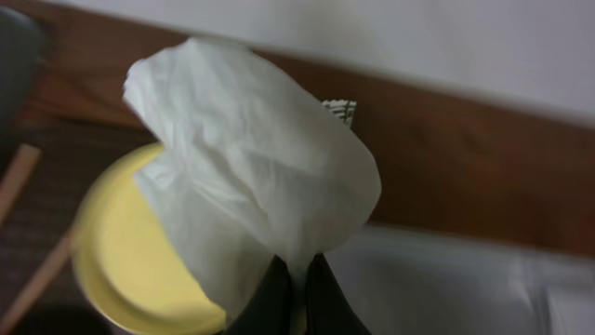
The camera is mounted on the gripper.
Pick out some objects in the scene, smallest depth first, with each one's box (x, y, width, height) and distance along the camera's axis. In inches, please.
- wooden stick: [0, 228, 73, 107], 11.3 in
- yellow plate: [73, 144, 152, 191], 11.5 in

